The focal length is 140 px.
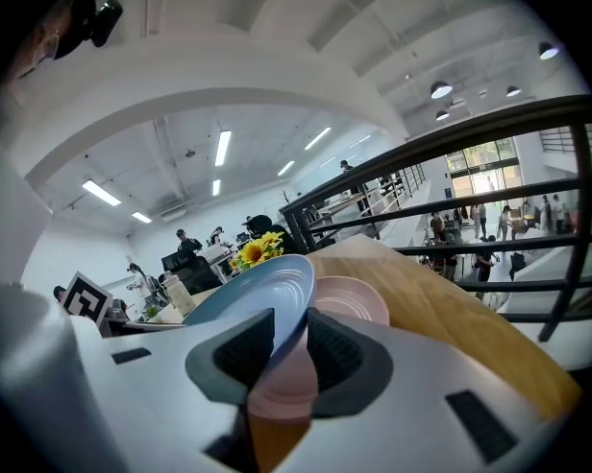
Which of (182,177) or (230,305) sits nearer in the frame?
(230,305)

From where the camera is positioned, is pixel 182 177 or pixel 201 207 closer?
pixel 182 177

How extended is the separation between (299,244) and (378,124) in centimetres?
370.3

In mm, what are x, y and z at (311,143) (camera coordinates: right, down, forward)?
(520, -3000, 4197)

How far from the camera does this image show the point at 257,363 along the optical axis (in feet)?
0.241

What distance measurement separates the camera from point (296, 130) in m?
4.198

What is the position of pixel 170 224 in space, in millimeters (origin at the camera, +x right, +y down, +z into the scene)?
(-4440, -462, 4159)

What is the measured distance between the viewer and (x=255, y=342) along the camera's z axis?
0.074m

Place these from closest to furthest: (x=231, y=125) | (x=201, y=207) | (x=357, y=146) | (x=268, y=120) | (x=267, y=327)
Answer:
(x=267, y=327) → (x=231, y=125) → (x=268, y=120) → (x=357, y=146) → (x=201, y=207)

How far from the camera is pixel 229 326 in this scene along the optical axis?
2.80 inches

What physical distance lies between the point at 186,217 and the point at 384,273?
5.947m

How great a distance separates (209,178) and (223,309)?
214.69 inches

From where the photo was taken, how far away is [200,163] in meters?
3.392

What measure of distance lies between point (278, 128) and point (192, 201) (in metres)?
3.875

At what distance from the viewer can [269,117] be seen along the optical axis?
10.123 ft

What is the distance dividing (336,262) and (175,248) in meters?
5.640

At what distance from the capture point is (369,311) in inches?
6.77

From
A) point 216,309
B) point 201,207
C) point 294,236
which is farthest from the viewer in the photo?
point 201,207

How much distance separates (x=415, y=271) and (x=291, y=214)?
94.6 centimetres

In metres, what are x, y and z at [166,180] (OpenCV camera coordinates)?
(-3.545, -1.558, 3.040)

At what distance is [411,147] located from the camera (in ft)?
1.162

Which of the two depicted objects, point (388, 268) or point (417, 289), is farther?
point (388, 268)

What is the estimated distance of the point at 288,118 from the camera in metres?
3.422
